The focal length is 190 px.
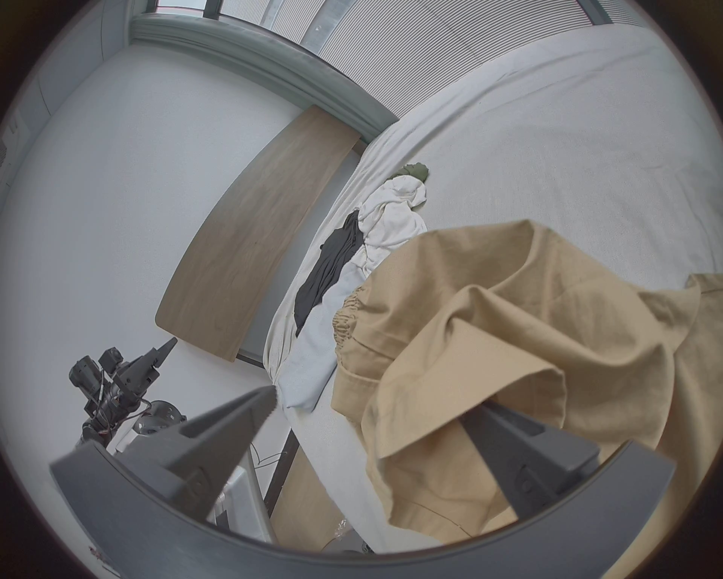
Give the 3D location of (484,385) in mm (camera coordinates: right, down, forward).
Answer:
(46, 36, 61)

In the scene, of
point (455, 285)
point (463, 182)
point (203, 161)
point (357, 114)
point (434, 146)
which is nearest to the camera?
point (455, 285)

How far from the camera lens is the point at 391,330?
0.501ft

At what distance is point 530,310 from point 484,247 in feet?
0.228

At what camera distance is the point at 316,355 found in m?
0.355

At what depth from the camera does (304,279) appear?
691mm

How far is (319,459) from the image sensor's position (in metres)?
0.239

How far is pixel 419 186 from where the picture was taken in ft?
1.172

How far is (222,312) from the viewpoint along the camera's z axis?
2.319ft

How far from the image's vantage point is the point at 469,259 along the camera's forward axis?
0.514 ft

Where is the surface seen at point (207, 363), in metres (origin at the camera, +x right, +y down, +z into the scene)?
(-0.703, 0.336, 0.718)

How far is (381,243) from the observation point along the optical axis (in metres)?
0.341

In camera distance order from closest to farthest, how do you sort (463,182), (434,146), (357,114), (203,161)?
1. (463,182)
2. (434,146)
3. (203,161)
4. (357,114)

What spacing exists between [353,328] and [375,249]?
20.1cm

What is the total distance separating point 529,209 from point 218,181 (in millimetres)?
1140

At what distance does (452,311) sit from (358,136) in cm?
141.5

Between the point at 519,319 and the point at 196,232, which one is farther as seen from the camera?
the point at 196,232

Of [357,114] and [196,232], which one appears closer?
[196,232]

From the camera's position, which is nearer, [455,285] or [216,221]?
[455,285]

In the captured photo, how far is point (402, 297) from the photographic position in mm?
164

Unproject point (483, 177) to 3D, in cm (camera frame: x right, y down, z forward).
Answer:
(18.6, -16.9, 23.9)

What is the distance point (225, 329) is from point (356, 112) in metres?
1.369
